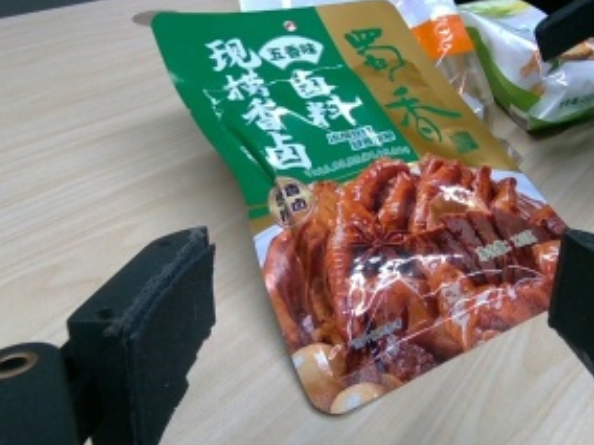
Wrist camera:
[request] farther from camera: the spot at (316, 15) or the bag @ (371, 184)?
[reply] My answer is the spot at (316, 15).
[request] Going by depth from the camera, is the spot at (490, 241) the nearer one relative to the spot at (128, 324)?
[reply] No
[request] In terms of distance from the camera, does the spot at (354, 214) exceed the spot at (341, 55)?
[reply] No
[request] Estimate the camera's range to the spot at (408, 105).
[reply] About 26.1 cm from the camera.
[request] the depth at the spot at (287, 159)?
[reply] The depth is 22.1 cm.
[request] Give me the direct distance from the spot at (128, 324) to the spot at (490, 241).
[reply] Somewhere around 19.0 cm.
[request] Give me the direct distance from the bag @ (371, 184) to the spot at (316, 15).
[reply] Somewhere around 13.4 cm.
